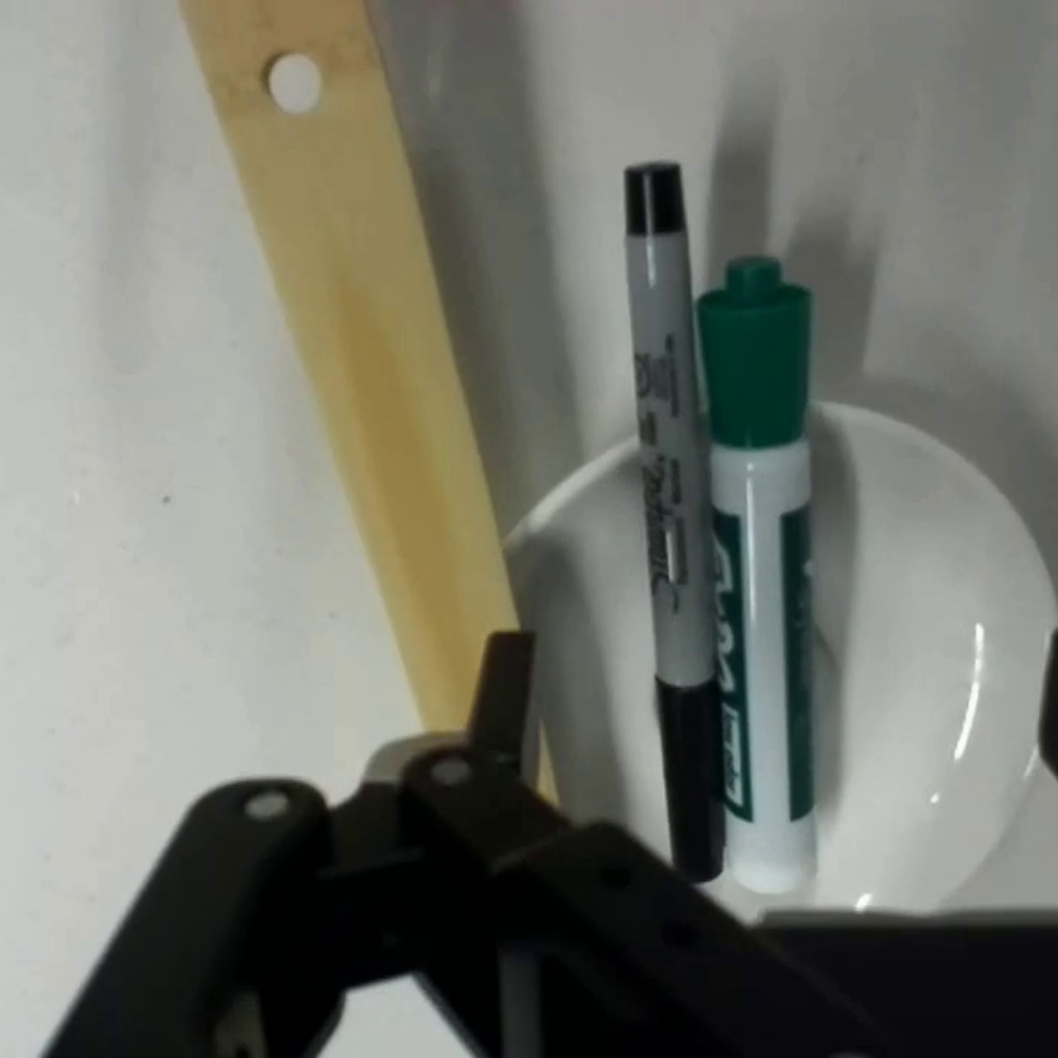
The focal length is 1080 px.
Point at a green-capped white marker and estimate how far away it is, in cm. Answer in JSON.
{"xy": [751, 313], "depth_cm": 17.7}
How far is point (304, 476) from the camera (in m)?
0.199
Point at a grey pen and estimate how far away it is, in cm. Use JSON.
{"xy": [673, 438], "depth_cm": 18.6}
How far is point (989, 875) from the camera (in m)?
0.250
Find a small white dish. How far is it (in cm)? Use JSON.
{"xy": [935, 597], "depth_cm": 21.9}
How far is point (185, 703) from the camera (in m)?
0.209
